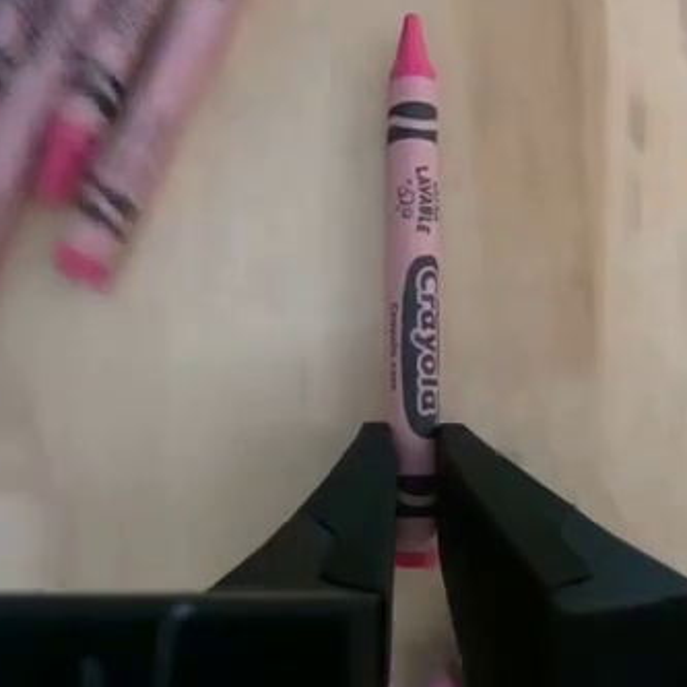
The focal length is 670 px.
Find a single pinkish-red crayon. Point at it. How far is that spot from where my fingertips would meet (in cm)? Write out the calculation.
Where the fingertips would meet: at (425, 450), depth ≈ 10.9 cm
Single pinkish-red crayon: at (413, 271), depth ≈ 10.9 cm
Forward = object depth - fingertip depth = 10.9 - 10.9 = 0.0 cm
Right of the fingertips ≈ -0.2 cm
Down from the fingertips ≈ -2.9 cm
Straight-line distance = sqrt(forward^2 + right^2 + down^2) = sqrt(0.0^2 + (-0.2)^2 + (-2.9)^2) = 2.9 cm
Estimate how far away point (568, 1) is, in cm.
12.0
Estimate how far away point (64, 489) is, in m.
0.11
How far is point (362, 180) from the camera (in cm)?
11.4
